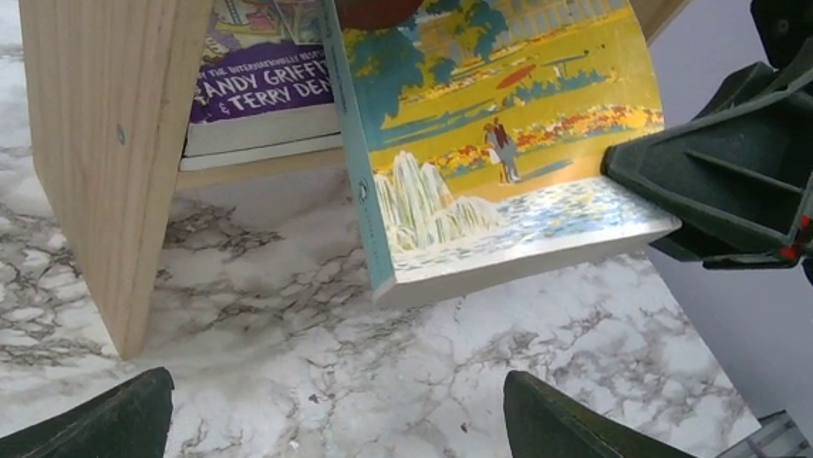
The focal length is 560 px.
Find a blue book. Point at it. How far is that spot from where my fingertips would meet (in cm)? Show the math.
Where the fingertips would meet: at (337, 383), depth ~ 14.9 cm
Blue book: at (489, 81), depth ~ 24.3 cm
Ahead = object depth - fingertip depth = 24.3 - 14.9 = 9.4 cm
Right of the fingertips ~ 6.2 cm
Down from the fingertips ~ -12.0 cm
Distance = sqrt(ahead**2 + right**2 + down**2) = sqrt(9.4**2 + 6.2**2 + (-12.0)**2) = 16.5 cm
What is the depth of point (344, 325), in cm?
53.9
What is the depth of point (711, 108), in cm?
27.2
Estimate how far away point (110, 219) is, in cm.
34.2
